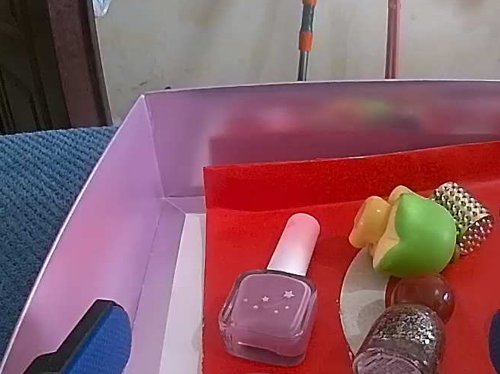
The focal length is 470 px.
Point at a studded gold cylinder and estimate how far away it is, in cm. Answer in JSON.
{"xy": [472, 217], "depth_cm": 21.7}
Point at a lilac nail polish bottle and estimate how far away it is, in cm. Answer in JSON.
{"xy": [266, 316], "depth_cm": 17.4}
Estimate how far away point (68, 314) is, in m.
0.132
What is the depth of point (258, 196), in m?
0.251
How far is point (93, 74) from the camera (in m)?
0.610
